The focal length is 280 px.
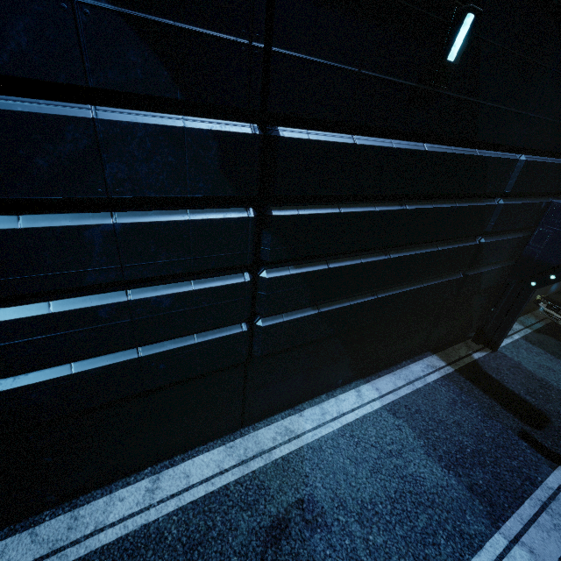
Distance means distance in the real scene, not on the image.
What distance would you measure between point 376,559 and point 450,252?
5.94 metres

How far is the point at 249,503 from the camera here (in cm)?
503

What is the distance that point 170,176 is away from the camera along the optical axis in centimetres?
293

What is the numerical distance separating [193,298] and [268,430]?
13.4ft

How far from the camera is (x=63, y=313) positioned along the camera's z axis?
10.1 feet

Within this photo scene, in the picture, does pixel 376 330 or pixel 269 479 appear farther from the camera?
pixel 376 330

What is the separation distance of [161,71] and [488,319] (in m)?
10.9

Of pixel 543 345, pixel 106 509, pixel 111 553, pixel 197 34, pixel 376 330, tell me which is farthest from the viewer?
pixel 543 345

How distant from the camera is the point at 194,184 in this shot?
3.08m

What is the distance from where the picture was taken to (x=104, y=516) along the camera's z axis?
4660mm

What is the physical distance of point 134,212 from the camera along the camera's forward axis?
9.86ft

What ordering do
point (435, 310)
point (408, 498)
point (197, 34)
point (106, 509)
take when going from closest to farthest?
point (197, 34) → point (106, 509) → point (408, 498) → point (435, 310)

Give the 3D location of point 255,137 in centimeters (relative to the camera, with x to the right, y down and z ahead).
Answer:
(-28, -161, 315)

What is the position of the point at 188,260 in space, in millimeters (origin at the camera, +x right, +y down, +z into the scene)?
(-1137, -245, 3480)

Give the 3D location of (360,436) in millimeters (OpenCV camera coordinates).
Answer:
(1818, 3547, 6359)

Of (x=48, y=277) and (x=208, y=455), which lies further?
(x=208, y=455)

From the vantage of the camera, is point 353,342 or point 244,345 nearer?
point 244,345

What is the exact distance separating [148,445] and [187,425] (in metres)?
0.70

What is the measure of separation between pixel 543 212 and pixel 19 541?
13.1m

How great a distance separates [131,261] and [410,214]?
4576mm

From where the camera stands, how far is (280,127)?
3.31m

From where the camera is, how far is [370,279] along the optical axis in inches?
214

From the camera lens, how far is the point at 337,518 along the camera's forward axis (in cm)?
498
